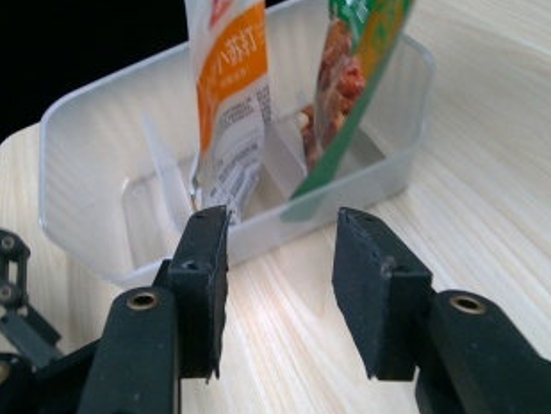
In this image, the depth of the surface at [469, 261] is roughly twenty-four centimetres.
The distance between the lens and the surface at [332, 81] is twenty-five centimetres.
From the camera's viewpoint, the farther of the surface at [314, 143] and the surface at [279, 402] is the surface at [314, 143].
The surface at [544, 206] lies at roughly twenty-six centimetres from the camera.
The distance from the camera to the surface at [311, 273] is twenty-six centimetres.
